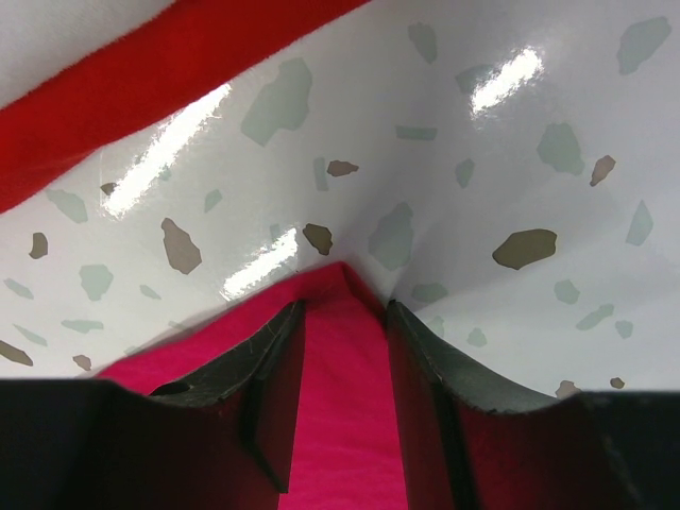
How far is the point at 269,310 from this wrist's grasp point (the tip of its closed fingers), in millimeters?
29

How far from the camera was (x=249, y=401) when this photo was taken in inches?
2.80

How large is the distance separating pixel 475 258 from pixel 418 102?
0.174 ft

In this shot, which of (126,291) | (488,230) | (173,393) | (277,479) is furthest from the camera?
(126,291)

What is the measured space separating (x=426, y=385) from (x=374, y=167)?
6.5 centimetres

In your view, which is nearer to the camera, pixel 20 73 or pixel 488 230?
pixel 20 73

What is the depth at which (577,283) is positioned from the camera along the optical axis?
5.34 inches

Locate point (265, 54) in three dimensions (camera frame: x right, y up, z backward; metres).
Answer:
(-0.018, 0.046, -0.092)

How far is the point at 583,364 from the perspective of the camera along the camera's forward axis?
0.16 metres

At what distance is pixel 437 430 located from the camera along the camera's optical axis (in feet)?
0.21

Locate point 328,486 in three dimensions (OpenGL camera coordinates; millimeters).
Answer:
(-11, -124, -229)

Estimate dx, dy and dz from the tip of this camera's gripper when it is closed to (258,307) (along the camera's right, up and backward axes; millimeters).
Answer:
(-32, 1, -6)

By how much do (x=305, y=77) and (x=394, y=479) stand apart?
201mm

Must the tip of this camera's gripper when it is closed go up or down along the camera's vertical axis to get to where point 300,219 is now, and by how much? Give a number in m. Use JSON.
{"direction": "up", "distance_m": 0.031}

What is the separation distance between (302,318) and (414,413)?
0.06m

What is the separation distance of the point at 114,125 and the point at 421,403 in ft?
0.30

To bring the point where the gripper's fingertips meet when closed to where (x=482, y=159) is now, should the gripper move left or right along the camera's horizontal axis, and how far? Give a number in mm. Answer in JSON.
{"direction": "right", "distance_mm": 38}

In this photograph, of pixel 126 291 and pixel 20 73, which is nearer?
pixel 20 73

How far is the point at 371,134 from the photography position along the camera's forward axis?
0.11m

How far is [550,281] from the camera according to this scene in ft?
0.45

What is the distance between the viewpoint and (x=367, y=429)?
19.3 cm

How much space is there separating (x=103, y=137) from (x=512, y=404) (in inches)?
4.21

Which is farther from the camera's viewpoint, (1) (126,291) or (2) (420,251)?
(1) (126,291)

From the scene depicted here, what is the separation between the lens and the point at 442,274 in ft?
0.46

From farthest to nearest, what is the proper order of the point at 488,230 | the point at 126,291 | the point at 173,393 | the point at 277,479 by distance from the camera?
the point at 126,291 > the point at 488,230 > the point at 277,479 > the point at 173,393

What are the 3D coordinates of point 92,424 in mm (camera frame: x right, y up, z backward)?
(-20, -13, -33)

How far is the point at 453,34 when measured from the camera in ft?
0.32
